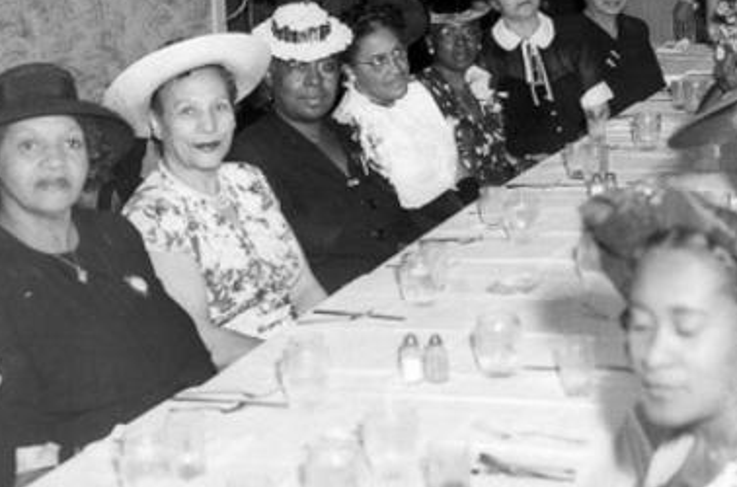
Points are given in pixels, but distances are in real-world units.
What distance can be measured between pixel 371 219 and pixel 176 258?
997 millimetres

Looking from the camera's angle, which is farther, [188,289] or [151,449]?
[188,289]

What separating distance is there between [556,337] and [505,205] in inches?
40.2

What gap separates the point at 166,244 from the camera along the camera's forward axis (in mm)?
3657

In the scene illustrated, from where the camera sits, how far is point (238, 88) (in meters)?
3.93

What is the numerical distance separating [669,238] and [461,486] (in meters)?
0.50

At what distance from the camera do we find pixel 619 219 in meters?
1.94

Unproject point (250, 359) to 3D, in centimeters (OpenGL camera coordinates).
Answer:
(-22, -22, -292)

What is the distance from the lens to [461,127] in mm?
5212

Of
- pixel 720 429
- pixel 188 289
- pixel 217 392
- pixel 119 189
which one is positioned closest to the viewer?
pixel 720 429

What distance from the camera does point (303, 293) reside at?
3979 mm

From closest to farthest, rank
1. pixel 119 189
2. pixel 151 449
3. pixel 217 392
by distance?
pixel 151 449 < pixel 217 392 < pixel 119 189

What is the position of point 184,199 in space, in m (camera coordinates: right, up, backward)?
(-0.44, 0.11, -3.72)

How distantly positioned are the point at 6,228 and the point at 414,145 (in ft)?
6.35

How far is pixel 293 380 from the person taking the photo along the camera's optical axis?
8.69 feet

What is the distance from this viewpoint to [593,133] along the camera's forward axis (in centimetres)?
480

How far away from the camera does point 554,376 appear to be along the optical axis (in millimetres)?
2707

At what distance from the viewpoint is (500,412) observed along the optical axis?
253cm

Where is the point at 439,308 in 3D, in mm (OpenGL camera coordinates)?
(147, -135, -3213)

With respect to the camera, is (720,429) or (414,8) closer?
(720,429)

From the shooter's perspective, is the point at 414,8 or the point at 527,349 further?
the point at 414,8

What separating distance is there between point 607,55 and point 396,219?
1.70 m

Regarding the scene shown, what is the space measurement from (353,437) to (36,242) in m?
1.07
